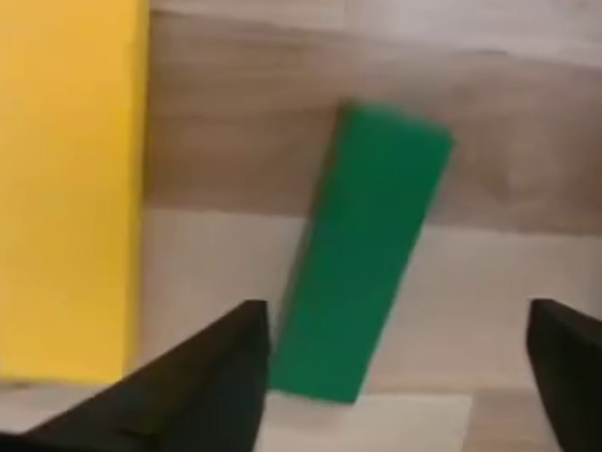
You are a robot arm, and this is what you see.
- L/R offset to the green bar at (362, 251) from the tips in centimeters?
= left by 0.9
